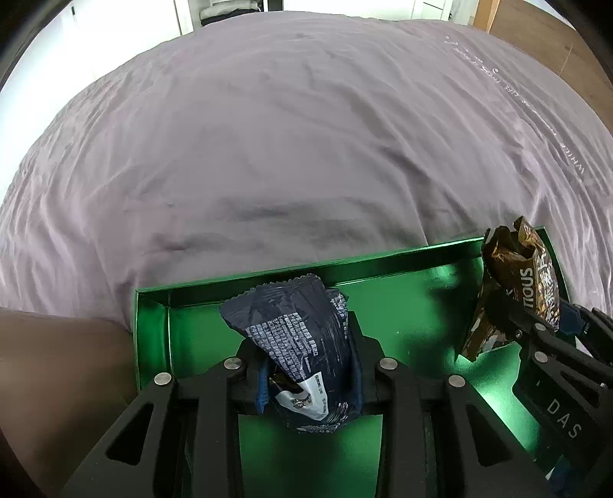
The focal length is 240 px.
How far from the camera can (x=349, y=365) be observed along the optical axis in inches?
3.12

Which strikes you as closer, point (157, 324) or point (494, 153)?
point (157, 324)

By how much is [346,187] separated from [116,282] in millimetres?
165

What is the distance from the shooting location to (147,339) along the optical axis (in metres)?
0.101

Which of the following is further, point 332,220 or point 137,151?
point 137,151

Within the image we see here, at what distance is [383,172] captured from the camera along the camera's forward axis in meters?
0.148

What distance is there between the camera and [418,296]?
0.422 ft

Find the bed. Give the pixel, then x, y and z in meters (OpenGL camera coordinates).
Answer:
(291, 146), at (-0.013, 0.080, -0.156)

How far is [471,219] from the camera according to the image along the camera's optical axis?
0.448 feet

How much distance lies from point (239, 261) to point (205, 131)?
12.5 cm

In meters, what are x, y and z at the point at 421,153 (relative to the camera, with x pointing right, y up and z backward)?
(0.085, 0.081, -0.155)

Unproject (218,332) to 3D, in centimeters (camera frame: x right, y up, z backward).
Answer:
(-5.2, -4.1, -12.2)

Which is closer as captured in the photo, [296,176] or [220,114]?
[296,176]

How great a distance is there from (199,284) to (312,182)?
90 mm

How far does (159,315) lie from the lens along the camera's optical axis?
116 millimetres

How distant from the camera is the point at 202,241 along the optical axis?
0.130 meters

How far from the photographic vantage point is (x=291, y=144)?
0.156 metres

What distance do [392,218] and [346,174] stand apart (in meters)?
0.041
